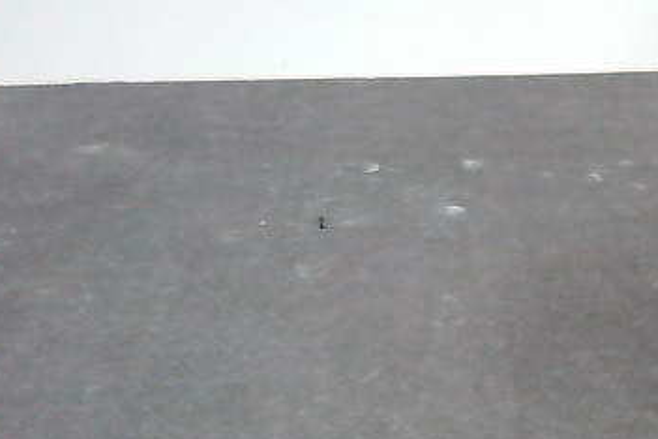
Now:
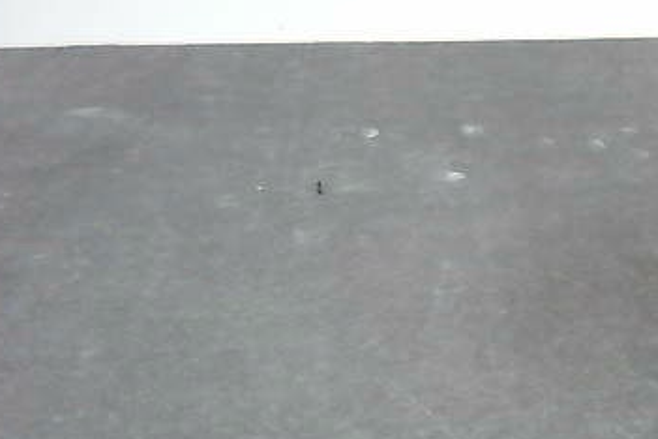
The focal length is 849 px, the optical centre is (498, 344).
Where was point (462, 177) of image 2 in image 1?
[461, 210]
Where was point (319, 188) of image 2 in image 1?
[321, 222]
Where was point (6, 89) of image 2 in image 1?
[14, 126]
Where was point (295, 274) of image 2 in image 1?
[297, 308]
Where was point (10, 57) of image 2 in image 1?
[18, 95]
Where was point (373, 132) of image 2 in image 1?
[375, 167]
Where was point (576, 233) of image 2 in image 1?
[574, 265]
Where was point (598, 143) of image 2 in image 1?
[595, 176]
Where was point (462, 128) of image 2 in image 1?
[462, 162]
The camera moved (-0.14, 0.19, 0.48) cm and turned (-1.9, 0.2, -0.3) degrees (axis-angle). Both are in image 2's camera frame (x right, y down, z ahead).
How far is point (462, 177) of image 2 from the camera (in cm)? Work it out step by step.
Match in image 1: (461, 210)
Lens distortion: small
With the camera's turn undone = (461, 210) rotated by (1.9, -0.2, 0.3) degrees = (459, 181)
Disparity in y = 181 - 177 = 4 px, too small to triangulate
Depth by eye ≈ 48.1 cm
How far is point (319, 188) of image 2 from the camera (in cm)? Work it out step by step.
Match in image 1: (321, 222)
Lens distortion: small
With the camera's turn undone = (321, 222) rotated by (1.9, -0.2, 0.3) degrees = (318, 192)
Disparity in y = 192 - 188 = 4 px, too small to triangulate
Depth by eye ≈ 46.6 cm
